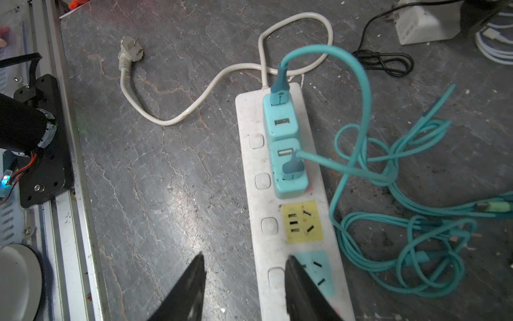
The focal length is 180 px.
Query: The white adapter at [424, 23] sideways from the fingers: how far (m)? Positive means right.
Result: 0.212
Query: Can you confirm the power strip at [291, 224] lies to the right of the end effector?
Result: Yes
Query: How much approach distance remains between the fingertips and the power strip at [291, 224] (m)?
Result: 0.066
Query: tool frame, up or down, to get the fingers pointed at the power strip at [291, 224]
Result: down
